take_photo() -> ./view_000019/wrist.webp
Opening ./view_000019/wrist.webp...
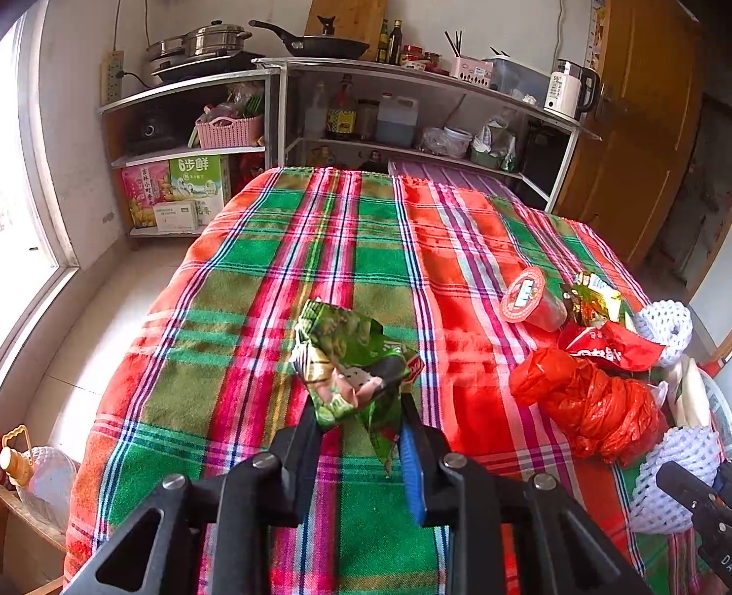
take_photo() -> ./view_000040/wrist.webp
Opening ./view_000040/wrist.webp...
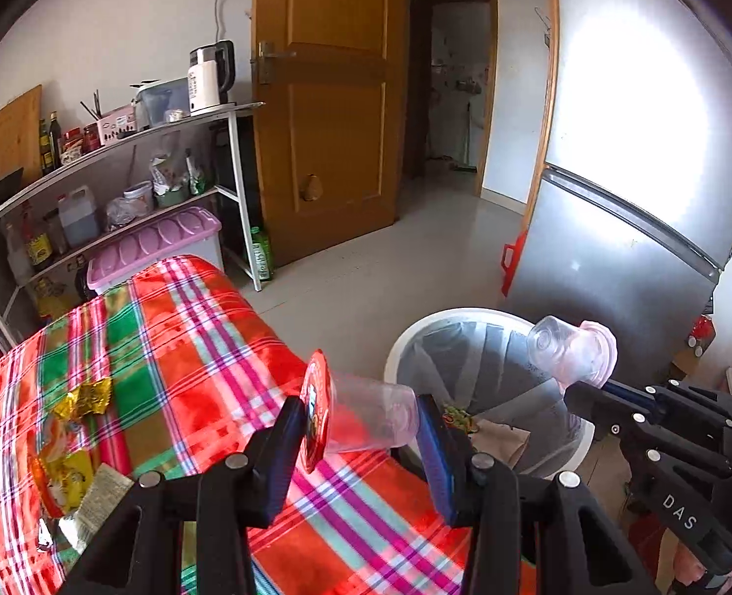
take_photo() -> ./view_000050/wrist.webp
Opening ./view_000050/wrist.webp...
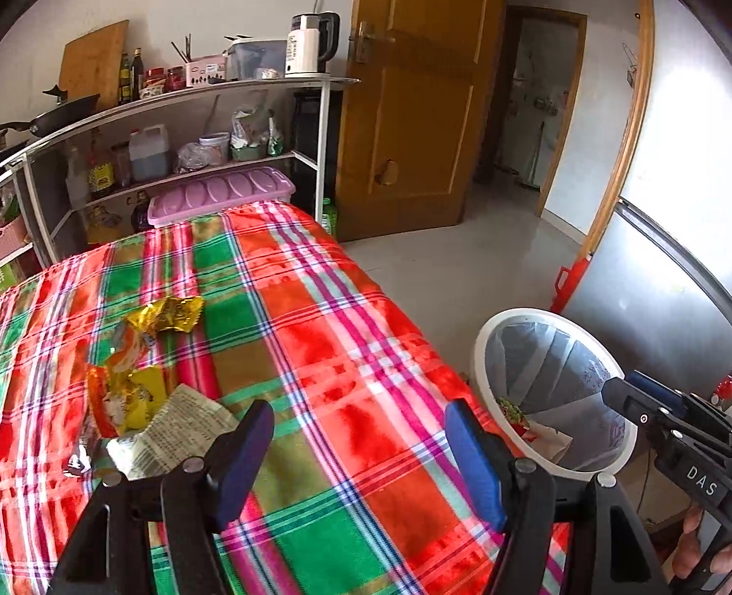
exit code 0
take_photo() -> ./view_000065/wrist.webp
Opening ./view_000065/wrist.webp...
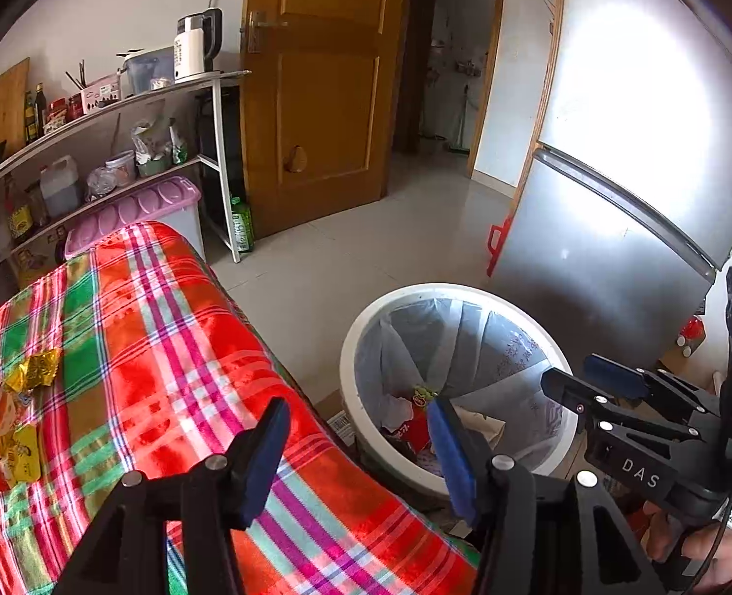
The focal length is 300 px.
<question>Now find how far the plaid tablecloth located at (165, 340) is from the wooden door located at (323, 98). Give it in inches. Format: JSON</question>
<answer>{"estimate_in": 47.8}</answer>
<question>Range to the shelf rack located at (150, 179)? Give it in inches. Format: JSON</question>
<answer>{"estimate_in": 35.9}</answer>
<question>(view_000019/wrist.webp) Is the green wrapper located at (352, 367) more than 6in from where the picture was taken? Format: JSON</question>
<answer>{"estimate": false}</answer>
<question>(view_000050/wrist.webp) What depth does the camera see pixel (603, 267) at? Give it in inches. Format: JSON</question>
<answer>{"estimate_in": 22.2}</answer>
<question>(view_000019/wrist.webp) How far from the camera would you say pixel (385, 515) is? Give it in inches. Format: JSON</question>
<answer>{"estimate_in": 4.2}</answer>
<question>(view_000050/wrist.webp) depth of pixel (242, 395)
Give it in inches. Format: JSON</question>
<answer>{"estimate_in": 7.0}</answer>
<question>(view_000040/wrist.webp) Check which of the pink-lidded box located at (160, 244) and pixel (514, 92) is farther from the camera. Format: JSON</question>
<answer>{"estimate": "pixel (514, 92)"}</answer>
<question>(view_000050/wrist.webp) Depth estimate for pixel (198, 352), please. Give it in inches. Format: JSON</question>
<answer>{"estimate_in": 7.9}</answer>
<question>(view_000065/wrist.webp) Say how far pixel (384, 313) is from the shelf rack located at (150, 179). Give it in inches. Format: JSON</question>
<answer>{"estimate_in": 45.6}</answer>
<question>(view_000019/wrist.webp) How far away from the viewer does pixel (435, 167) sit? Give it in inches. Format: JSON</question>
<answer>{"estimate_in": 46.5}</answer>
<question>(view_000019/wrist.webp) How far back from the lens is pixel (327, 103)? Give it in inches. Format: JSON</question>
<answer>{"estimate_in": 39.3}</answer>
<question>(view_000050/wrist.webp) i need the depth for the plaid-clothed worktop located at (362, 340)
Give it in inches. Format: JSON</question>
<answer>{"estimate_in": 8.9}</answer>
